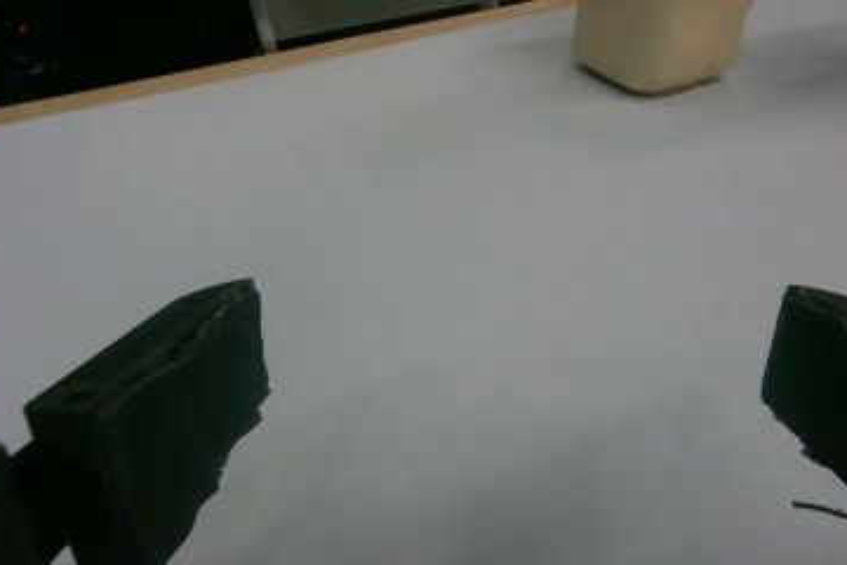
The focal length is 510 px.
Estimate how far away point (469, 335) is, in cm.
17.8
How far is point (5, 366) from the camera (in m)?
0.176
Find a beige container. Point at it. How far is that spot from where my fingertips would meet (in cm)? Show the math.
Where the fingertips would meet: pixel (509, 316), depth ~ 11.4 cm
Beige container: pixel (657, 43), depth ~ 28.4 cm
Ahead = object depth - fingertip depth = 28.4 - 11.4 = 17.0 cm
Right of the fingertips ~ 9.8 cm
Down from the fingertips ~ -14.1 cm
Total distance = sqrt(ahead**2 + right**2 + down**2) = sqrt(17.0**2 + 9.8**2 + (-14.1)**2) = 24.2 cm
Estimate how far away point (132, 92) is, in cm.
39.3
